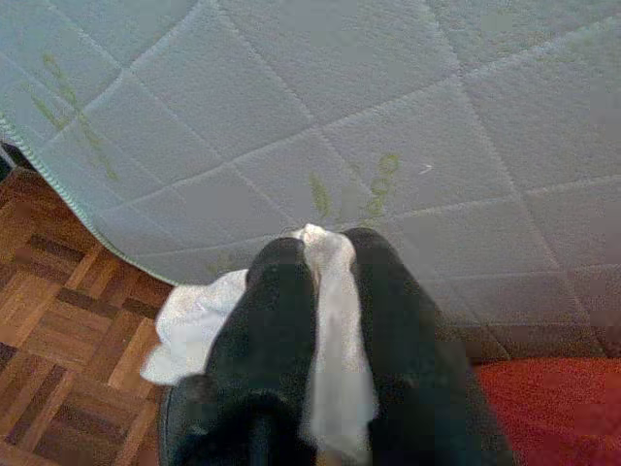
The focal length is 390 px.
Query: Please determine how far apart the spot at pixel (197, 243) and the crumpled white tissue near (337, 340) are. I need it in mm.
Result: 519 millimeters
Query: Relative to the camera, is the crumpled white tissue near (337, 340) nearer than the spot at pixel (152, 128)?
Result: yes
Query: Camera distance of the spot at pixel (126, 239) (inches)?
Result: 26.0 inches
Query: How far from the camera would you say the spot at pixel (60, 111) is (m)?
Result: 0.374 meters
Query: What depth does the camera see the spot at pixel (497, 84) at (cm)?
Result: 20.7 centimeters
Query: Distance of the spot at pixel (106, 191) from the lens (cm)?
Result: 50.6 centimeters
